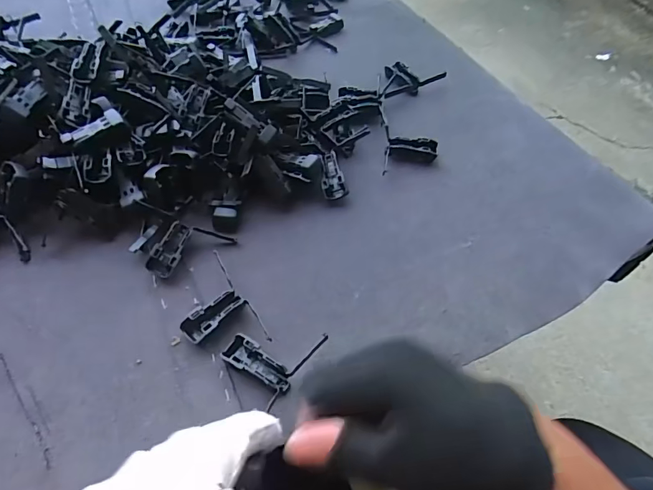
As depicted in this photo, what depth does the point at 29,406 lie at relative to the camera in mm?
272

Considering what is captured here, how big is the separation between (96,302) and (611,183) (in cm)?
45.1

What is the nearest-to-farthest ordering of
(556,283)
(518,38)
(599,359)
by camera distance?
1. (556,283)
2. (599,359)
3. (518,38)

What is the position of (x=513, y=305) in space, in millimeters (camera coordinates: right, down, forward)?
(143, 47, 341)

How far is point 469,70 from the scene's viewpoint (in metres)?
0.51

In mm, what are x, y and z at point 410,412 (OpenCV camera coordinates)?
(38, 77, 201)

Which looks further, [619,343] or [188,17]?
[619,343]

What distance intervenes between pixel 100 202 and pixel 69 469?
0.19 meters

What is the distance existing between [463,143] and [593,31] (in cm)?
146.8

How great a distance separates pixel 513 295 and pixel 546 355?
621mm

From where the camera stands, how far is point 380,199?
0.39 m

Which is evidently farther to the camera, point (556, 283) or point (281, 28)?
point (281, 28)

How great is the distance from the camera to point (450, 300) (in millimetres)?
338

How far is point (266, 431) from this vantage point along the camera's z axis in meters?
0.21

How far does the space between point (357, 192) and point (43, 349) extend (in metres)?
0.27

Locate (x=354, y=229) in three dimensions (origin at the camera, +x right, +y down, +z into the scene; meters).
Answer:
(0.024, -0.013, 0.370)

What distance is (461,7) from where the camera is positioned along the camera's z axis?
1583 millimetres

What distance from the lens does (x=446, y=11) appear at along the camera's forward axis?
1.57 m

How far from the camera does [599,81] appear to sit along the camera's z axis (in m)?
1.40

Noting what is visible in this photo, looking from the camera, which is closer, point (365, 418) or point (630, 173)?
point (365, 418)

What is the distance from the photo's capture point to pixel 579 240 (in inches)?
14.94

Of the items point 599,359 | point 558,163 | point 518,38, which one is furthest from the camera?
point 518,38

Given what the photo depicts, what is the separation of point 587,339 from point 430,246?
2.362 ft
